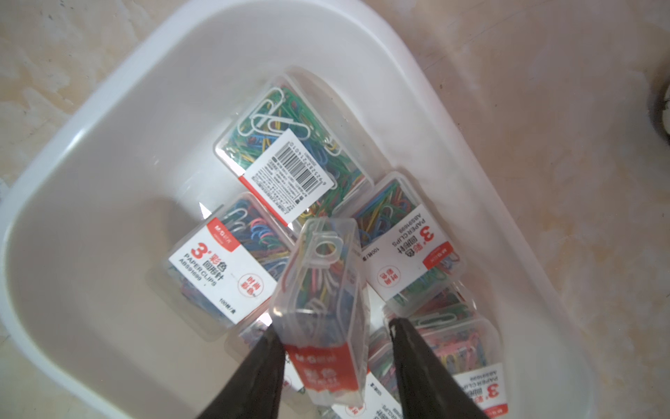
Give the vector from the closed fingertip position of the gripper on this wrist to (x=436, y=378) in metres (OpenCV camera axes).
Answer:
(0.027, -0.006, -0.030)

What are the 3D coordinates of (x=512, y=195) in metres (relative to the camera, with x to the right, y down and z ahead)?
(0.119, -0.007, 0.160)

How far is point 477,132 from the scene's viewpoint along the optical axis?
0.149 metres

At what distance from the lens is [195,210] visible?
0.467 feet

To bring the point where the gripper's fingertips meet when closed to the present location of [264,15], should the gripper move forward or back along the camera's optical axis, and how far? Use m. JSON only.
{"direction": "back", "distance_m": 0.021}

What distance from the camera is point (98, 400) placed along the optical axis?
0.295 feet

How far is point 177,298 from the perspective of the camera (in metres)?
0.132

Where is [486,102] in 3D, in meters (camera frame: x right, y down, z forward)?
(0.093, -0.060, 0.146)

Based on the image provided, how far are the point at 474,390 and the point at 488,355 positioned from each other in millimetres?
19

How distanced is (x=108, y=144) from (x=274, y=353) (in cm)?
8.9

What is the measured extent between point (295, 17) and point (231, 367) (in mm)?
164

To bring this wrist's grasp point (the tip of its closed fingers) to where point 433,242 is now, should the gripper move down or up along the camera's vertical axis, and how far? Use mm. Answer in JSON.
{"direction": "up", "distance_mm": 32}

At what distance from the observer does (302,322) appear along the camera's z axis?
0.075m

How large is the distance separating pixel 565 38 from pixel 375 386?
0.230 metres

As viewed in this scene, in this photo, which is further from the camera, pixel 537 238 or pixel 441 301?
pixel 537 238

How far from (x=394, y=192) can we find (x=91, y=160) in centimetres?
12.6

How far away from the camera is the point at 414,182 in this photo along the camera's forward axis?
0.426 ft

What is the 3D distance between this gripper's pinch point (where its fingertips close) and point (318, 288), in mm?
30

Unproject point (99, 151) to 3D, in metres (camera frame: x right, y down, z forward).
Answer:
(-0.082, -0.018, 0.081)

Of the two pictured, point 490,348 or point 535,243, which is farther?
point 535,243

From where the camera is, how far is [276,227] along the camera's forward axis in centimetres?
12.8

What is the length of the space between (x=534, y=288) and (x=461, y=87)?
0.110 metres

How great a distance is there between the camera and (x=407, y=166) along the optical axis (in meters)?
0.125

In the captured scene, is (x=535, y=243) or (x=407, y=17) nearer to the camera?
(x=407, y=17)

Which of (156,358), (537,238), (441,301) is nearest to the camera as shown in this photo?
(156,358)

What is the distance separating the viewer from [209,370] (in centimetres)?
12.6

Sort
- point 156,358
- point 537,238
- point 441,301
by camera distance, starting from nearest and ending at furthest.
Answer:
1. point 156,358
2. point 441,301
3. point 537,238
